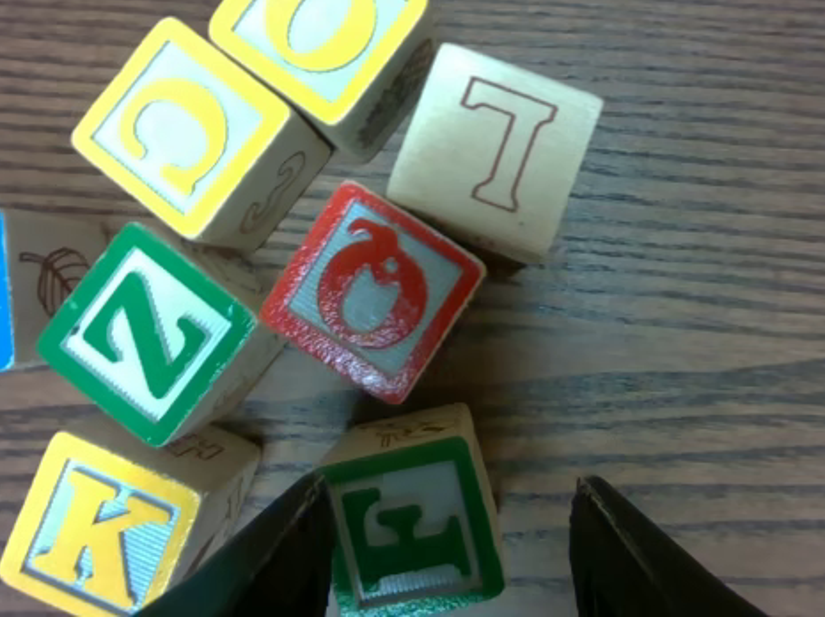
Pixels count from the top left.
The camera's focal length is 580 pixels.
If a cloth were dragged sideways across the view toward the left, which would be the final one it met, the pale block at (x=502, y=123) or the green-faced block at (x=157, y=341)? -> The green-faced block.
Which is nearer the left edge of the frame, the green-faced block at (x=157, y=341) or the pale block at (x=502, y=123)? -> The green-faced block.
